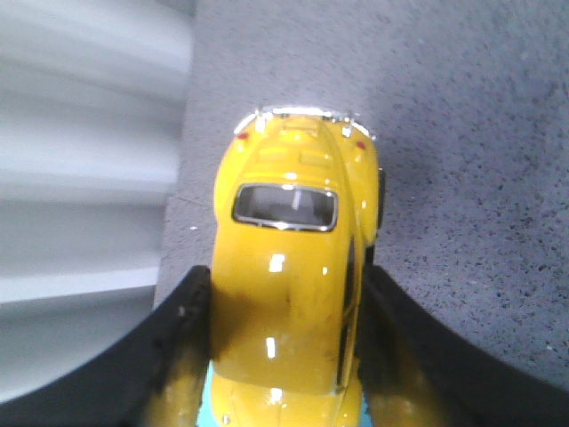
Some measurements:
nearest pick (pixel (1, 335), pixel (189, 392)): pixel (189, 392)
depth to pixel (218, 385): 4.1 inches
viewer distance to pixel (12, 149): 14.0 inches
distance from camera to pixel (113, 59): 16.6 inches
camera range to pixel (522, 325): 9.9 inches
pixel (193, 93) depth from viewpoint: 17.8 inches
